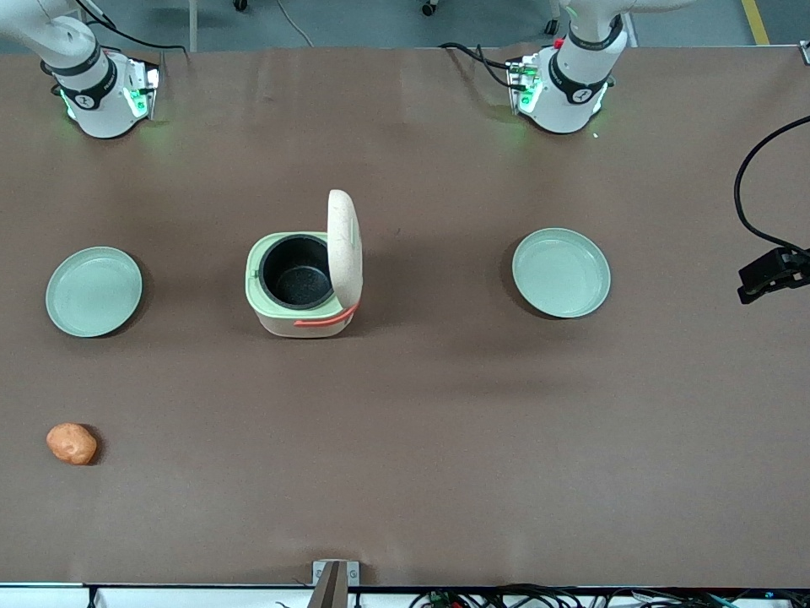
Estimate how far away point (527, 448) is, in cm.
102.8
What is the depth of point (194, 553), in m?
0.980
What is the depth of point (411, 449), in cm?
103.5
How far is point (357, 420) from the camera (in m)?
1.059
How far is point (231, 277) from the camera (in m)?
1.168
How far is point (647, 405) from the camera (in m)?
1.058
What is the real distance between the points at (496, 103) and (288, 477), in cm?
96.8
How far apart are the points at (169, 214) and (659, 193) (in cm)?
107.8
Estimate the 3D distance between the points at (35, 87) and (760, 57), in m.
1.767
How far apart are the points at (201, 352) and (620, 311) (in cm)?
85.0
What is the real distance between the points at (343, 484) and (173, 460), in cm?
32.1
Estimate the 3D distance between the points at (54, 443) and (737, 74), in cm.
170.4
